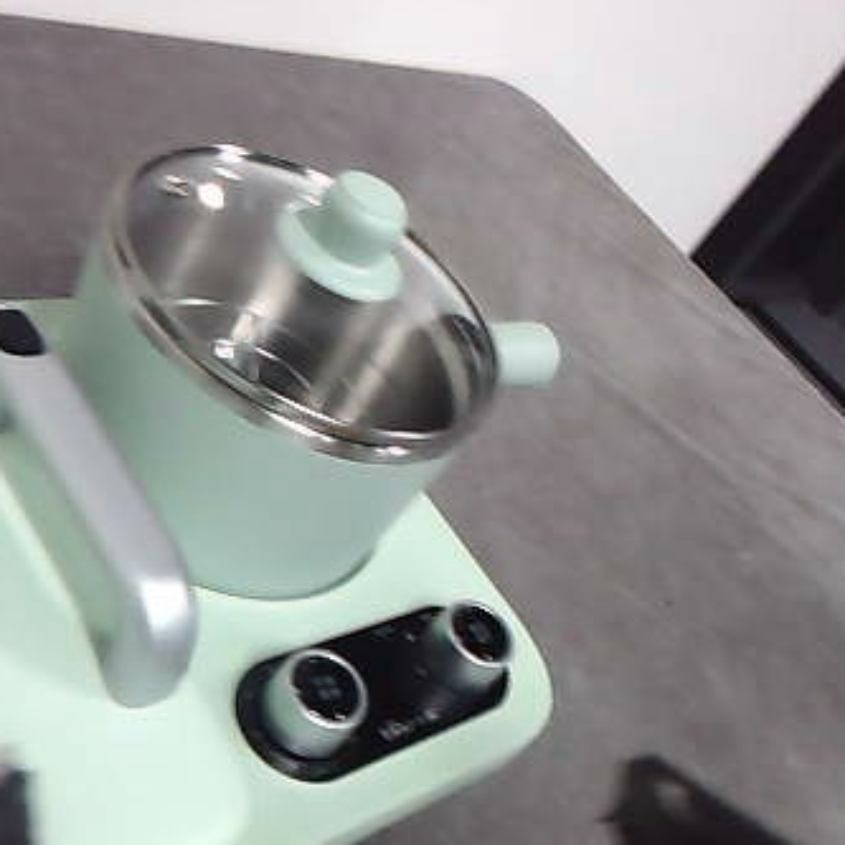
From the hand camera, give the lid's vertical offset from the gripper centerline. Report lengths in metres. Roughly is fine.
Up by 0.01 m.
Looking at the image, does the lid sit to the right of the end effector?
No.
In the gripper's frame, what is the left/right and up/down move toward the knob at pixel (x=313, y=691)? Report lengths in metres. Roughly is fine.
Left by 0.01 m, down by 0.12 m.
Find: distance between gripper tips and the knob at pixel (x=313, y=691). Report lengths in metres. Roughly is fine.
0.27 m.
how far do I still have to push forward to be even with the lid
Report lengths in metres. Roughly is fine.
0.31 m.
